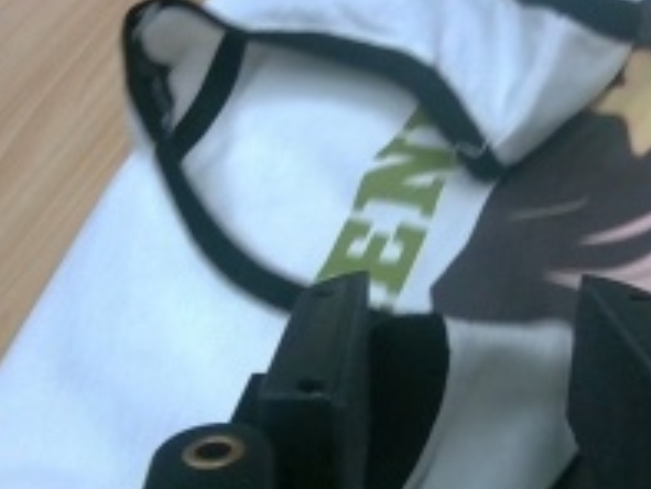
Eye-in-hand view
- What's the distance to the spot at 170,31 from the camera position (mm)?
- 223 mm
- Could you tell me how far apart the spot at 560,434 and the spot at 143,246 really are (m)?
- 0.133 m
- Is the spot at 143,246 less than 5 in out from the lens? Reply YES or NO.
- NO
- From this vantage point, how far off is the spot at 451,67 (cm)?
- 17.5 cm
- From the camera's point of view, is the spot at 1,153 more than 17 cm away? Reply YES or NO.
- YES
